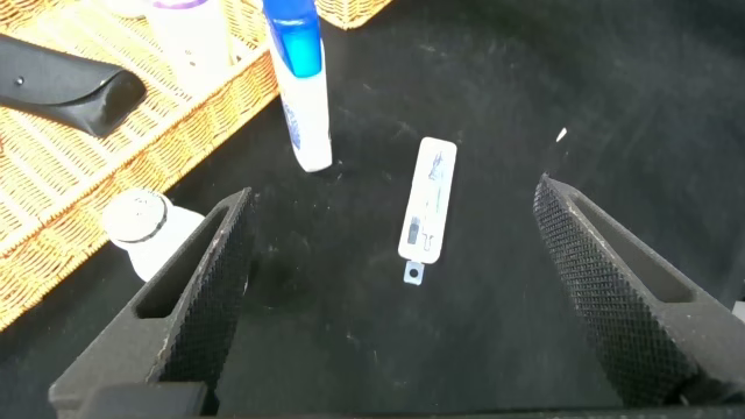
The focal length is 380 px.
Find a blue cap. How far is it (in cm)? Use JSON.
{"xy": [304, 58], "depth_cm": 24.1}
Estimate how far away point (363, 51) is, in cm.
43.9
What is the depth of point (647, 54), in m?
0.457
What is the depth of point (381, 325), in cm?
30.3
